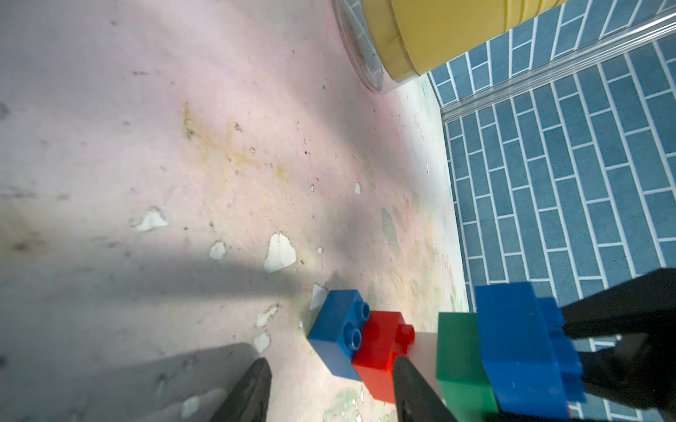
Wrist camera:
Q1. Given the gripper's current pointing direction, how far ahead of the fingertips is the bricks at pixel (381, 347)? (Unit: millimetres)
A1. approximately 15mm

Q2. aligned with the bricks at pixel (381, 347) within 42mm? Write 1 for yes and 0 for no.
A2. 1

